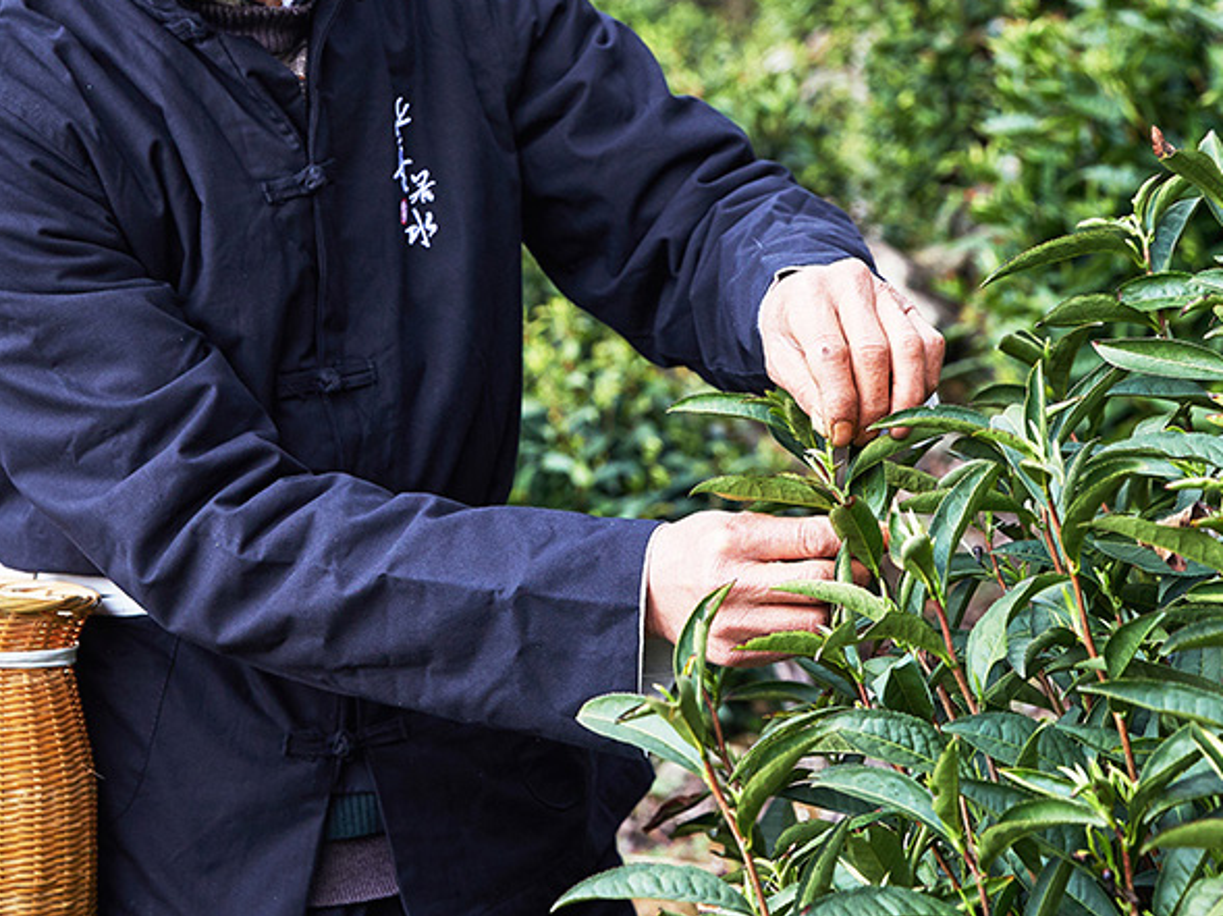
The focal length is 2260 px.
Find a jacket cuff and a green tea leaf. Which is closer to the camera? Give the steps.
Jacket cuff: pixel (646, 642), depth ≈ 133.3 cm
Green tea leaf: pixel (659, 887), depth ≈ 112.4 cm
Depths: 112.4 < 133.3
Answer: green tea leaf
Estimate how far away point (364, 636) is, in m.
1.365
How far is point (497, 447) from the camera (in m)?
1.716
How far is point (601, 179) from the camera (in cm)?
174.5
